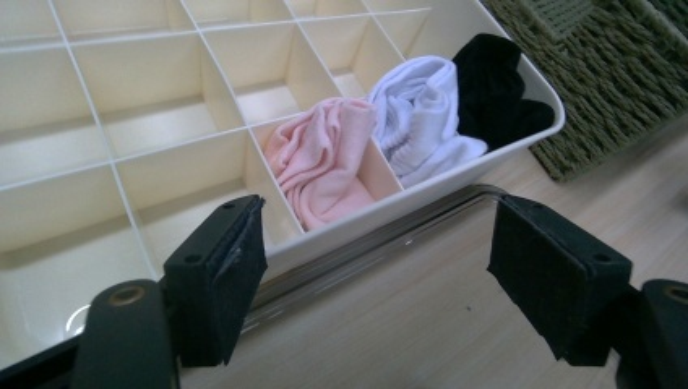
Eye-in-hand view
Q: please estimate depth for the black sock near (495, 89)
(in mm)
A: 205 mm.
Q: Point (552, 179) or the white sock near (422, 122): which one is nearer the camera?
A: The white sock near (422, 122).
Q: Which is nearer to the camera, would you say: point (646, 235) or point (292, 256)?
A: Point (292, 256).
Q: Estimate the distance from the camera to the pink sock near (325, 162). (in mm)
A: 167 mm.
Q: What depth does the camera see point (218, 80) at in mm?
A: 179 mm.
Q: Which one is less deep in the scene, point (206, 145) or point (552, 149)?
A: Point (206, 145).
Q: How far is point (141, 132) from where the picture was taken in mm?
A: 196 mm.
